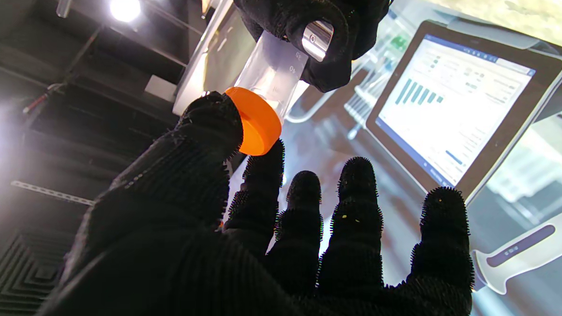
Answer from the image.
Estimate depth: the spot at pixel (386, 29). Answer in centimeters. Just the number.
90.2
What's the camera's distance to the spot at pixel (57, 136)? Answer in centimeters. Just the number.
232.3
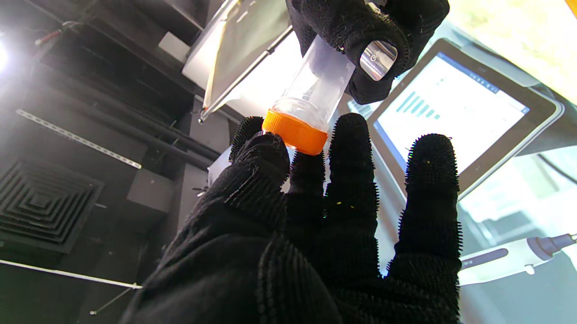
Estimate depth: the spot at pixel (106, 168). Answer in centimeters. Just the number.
202.8
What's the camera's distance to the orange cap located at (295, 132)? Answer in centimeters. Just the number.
12.5
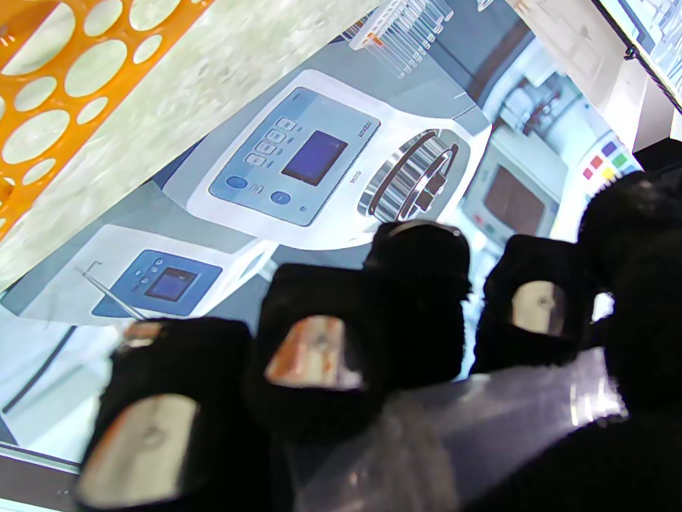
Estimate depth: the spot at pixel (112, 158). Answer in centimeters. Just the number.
38.0
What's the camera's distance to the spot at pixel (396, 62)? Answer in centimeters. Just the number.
97.3
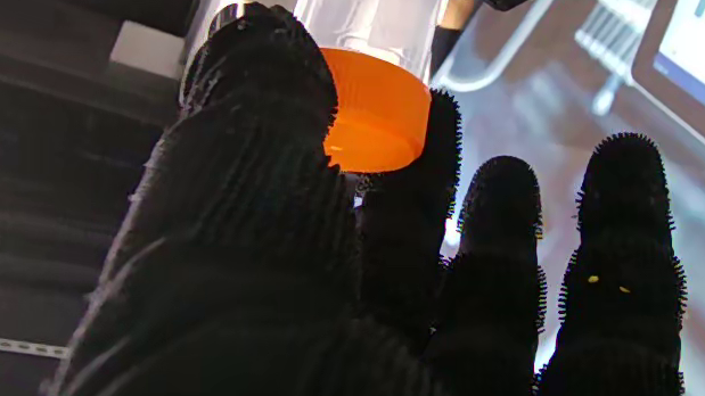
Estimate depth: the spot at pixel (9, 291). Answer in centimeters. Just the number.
247.1
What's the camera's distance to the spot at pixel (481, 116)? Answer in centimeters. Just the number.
101.4
